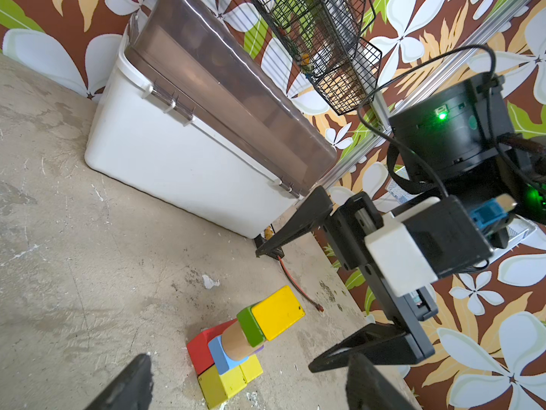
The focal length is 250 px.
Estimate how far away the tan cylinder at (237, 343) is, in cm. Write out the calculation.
Physical span ≈ 3.0 cm
Edges: (225, 330), (248, 355)
Span in pixels = √((248 - 225)² + (355 - 330)²) = 34 px
Distance from the camera = focal length × physical span / span in pixels = 250 × 3.0 / 34 = 22.1 cm
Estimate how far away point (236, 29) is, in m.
0.475
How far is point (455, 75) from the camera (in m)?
0.743
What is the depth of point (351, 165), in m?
0.891
